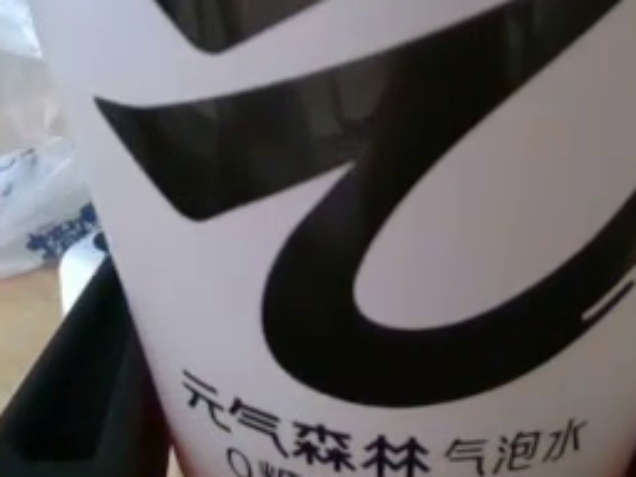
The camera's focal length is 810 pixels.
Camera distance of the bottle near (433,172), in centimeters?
5.8 centimeters.
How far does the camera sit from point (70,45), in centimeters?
6.4 centimeters.
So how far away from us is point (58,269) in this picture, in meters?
0.438 meters.
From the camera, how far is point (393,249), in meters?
0.062 meters.
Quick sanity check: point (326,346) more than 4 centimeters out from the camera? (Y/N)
Y.
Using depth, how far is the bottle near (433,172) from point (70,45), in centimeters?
3.0 centimeters.
